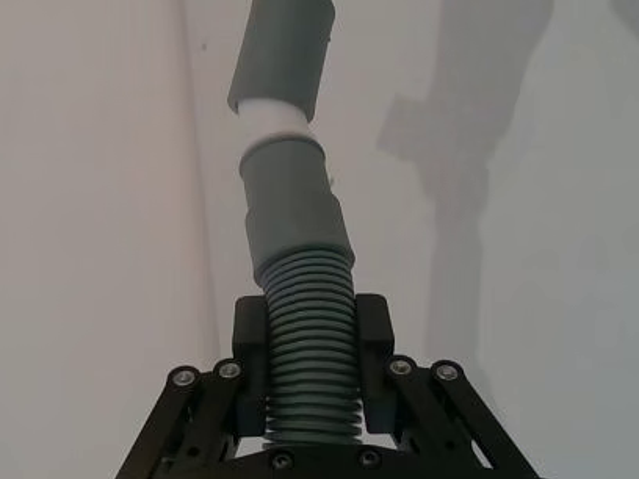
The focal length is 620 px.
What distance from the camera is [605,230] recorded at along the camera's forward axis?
0.747ft

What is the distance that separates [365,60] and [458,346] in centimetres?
19.1

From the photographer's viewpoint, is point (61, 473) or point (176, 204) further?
point (176, 204)

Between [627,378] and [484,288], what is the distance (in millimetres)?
68

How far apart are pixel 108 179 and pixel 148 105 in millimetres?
94

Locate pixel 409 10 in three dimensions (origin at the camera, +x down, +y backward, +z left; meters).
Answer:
(-0.131, -0.354, -0.051)

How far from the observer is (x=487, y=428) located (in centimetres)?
12.5

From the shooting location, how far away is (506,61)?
28.8cm

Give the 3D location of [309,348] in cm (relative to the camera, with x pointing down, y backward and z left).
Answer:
(2.5, -14.4, 0.2)

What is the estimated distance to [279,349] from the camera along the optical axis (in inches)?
5.73

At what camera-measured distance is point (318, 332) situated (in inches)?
5.74

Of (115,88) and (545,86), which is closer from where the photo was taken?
(545,86)

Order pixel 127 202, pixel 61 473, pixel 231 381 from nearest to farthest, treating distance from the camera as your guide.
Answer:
pixel 231 381, pixel 61 473, pixel 127 202

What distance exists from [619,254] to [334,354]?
0.130 metres

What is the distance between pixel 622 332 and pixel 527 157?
85 millimetres

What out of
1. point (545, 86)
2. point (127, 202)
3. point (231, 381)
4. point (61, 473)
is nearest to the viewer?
point (231, 381)

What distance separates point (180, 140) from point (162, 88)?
0.060m

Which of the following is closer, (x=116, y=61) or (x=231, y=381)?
(x=231, y=381)

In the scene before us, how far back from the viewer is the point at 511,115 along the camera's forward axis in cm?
27.7

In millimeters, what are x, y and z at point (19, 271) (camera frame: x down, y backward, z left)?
(24, -459, 229)

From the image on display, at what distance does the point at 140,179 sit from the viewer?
56.5 cm

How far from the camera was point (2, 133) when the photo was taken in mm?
504

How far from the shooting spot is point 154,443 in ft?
0.384
